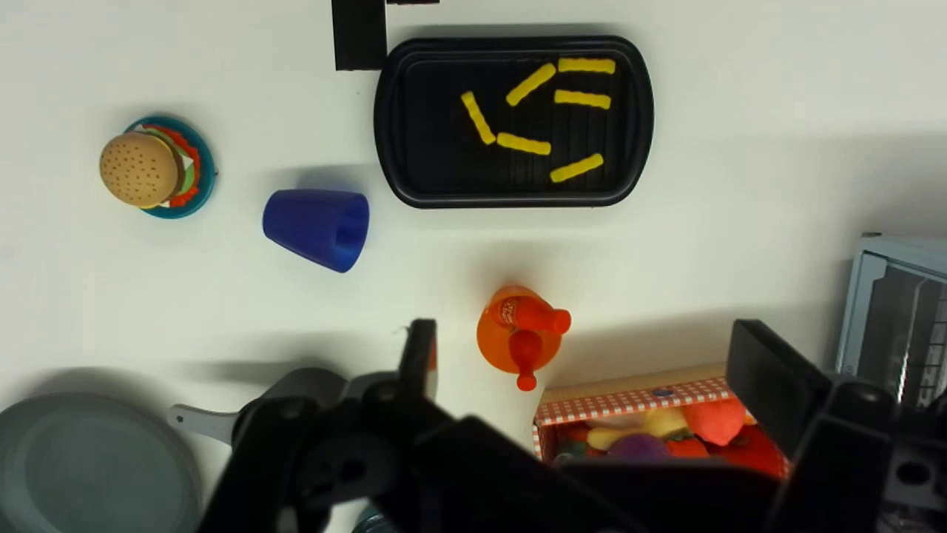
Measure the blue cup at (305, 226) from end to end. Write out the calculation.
Real span ≈ 9.6 cm
Opposite edges: (263, 221), (365, 234)
Span in pixels = sqrt((365 - 263)^2 + (234 - 221)^2) = 103 px
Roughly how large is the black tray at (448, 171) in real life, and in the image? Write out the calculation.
Real span ≈ 25.7 cm
Opposite edges: (374, 124), (652, 120)
Span in pixels = sqrt((652 - 374)^2 + (124 - 120)^2) = 278 px
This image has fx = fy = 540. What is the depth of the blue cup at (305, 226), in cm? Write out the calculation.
Distance from the camera = focal length * real span / span in pixels = 540 * 9.6 / 103 = 50.3 cm
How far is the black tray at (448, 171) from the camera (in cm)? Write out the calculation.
Distance from the camera = focal length * real span / span in pixels = 540 * 25.7 / 278 = 49.9 cm
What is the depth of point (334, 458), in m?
0.112
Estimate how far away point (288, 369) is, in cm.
59.1
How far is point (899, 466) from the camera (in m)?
0.113
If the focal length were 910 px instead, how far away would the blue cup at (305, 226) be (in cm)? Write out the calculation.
Distance from the camera = focal length * real span / span in pixels = 910 * 9.6 / 103 = 84.8 cm
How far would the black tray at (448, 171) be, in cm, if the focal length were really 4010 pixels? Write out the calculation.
Distance from the camera = focal length * real span / span in pixels = 4010 * 25.7 / 278 = 370.7 cm
